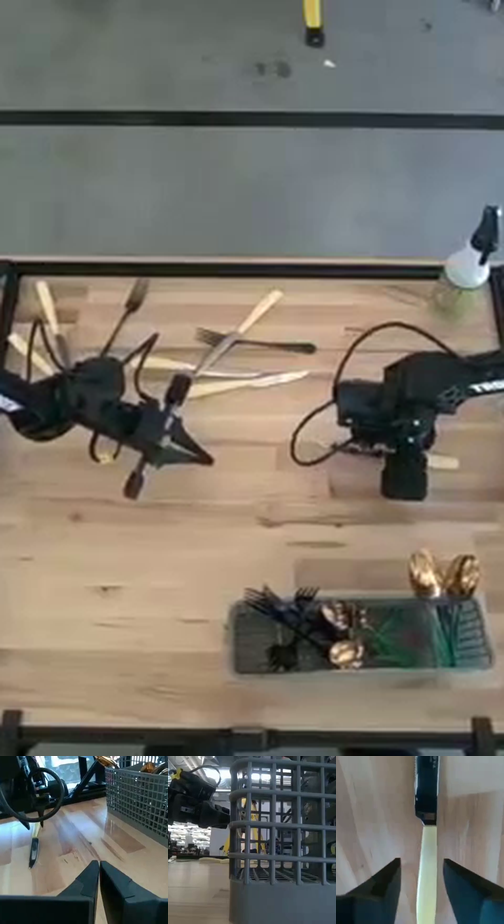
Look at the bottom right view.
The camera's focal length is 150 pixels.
Q1. Distance of the dark blade at (426, 798) from the lens? Answer in a sentence.
A1. The photo places the dark blade at (426, 798) at a depth of 0.098 m.

Q2. How far from the camera would you say the pale cream handle at (427, 863) is? Answer in a sentence.
A2. The pale cream handle at (427, 863) lies at roughly 0.114 m from the camera.

Q3. Work out how far the point at (436, 801) is from the camera's viewpoint. Answer in a sentence.
A3. Measured from the camera, the point at (436, 801) is 0.099 m away.

Q4. Camera distance of the point at (493, 908)? Answer in a sentence.
A4. Looking through the camera, the point at (493, 908) is about 0.057 m away.

Q5. Which one is farther, camera-wise: the point at (463, 869) or the point at (437, 912)? Answer in a sentence.
A5. As for the point at (463, 869) and the point at (437, 912), the farther away is the point at (437, 912).

Q6. From the camera, how far is the point at (353, 778)? Answer in a sentence.
A6. The point at (353, 778) appears at a camera distance of 0.102 m.

